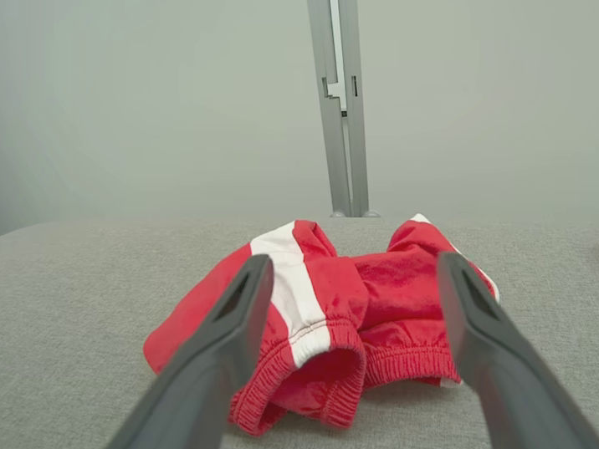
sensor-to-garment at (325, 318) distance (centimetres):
21.6
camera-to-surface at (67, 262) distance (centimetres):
50.0
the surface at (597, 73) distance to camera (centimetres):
61.1
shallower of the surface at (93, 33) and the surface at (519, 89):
surface at (519, 89)
